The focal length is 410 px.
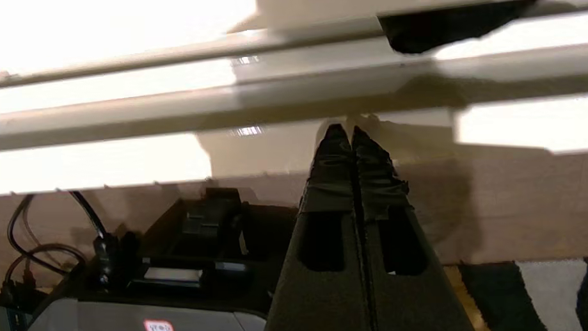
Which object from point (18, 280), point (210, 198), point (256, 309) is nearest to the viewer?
point (256, 309)

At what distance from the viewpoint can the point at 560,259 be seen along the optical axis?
1.990 feet

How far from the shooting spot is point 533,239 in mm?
600

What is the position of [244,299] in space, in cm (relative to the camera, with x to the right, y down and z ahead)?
(-5.3, 14.4, 44.5)

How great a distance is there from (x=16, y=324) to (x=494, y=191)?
0.84 metres

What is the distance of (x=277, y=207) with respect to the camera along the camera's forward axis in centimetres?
65.5

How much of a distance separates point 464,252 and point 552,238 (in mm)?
127

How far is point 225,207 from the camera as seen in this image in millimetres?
596

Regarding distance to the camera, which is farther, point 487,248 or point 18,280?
point 18,280

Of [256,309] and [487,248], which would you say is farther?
[487,248]

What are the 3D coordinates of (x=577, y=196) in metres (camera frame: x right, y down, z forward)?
(0.398, 0.043, 0.560)

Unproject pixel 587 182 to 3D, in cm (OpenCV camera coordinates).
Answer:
(40.4, 2.3, 54.9)

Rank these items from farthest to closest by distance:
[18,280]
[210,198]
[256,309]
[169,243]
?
[18,280] > [210,198] > [169,243] > [256,309]

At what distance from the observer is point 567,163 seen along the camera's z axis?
0.55 meters

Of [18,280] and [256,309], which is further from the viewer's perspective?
[18,280]

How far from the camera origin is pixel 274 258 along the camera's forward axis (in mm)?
523

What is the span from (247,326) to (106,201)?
15.57 inches

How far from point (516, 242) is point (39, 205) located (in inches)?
31.44

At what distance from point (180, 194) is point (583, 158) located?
0.60 meters

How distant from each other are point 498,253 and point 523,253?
0.04 metres

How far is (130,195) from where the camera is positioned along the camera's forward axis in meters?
0.70

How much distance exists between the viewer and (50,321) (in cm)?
48.7

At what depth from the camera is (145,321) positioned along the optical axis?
0.46 metres
